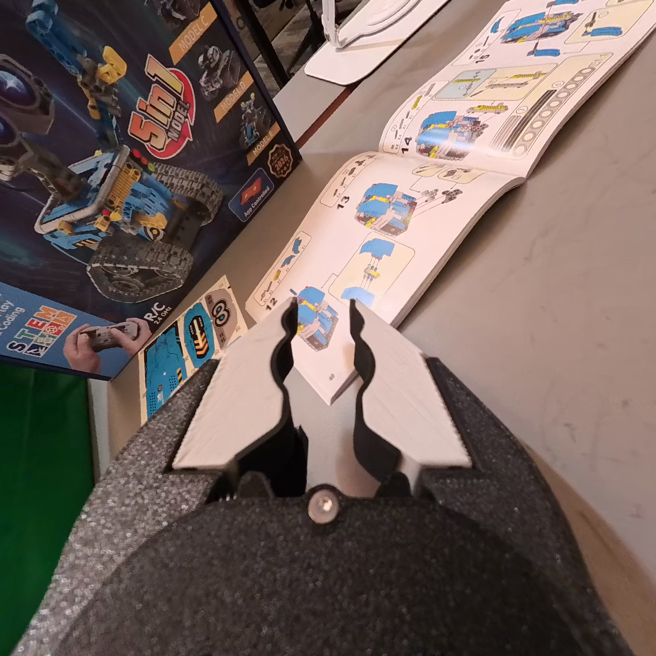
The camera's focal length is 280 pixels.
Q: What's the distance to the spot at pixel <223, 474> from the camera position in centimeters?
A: Approx. 6.1 cm.
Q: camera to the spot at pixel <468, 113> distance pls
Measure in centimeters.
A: Approx. 19.6 cm.
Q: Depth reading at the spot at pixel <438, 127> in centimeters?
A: Approx. 20.6 cm.
